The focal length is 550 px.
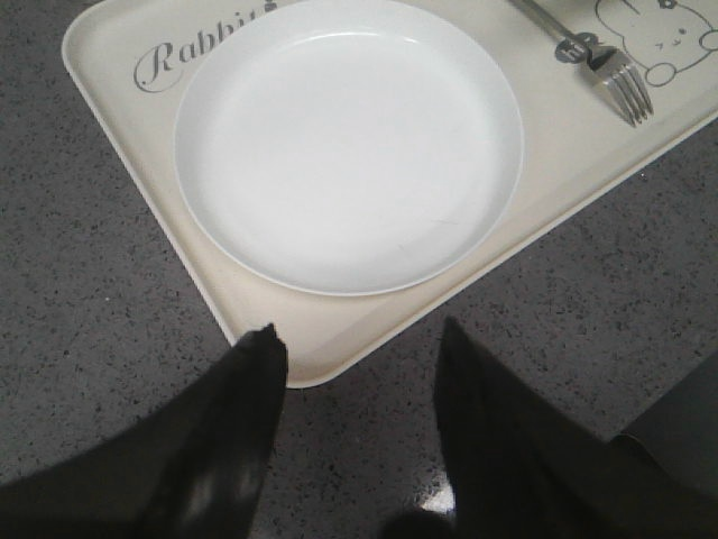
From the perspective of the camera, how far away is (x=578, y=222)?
294mm

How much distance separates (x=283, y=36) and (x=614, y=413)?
270mm

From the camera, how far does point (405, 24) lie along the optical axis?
1.082 feet

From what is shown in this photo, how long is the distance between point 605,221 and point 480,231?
7.0 cm

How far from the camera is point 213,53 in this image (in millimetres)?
311

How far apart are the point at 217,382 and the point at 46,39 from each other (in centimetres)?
33.6

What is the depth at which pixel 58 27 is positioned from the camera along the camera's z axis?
346 mm

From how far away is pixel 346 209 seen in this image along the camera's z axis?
29.4 centimetres

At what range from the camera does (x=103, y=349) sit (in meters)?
0.268

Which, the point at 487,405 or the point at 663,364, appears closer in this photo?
the point at 487,405

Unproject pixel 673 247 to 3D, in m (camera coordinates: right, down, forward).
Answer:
(0.163, 0.002, 0.289)

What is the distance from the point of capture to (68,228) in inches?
11.51

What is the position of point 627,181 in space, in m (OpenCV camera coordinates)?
(0.147, -0.035, 0.304)

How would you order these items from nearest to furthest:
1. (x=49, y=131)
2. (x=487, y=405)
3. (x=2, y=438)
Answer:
(x=487, y=405), (x=2, y=438), (x=49, y=131)

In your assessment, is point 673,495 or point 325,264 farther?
point 325,264

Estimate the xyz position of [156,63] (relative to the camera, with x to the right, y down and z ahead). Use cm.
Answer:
(-12.2, -10.9, 33.3)

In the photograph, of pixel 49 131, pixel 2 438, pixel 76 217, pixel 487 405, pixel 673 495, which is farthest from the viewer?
pixel 49 131

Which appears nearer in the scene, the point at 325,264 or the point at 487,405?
the point at 487,405

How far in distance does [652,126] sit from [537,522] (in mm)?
301

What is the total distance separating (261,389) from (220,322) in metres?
0.162

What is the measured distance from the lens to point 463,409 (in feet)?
0.337

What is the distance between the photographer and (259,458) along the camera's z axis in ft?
0.353

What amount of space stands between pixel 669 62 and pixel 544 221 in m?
0.137
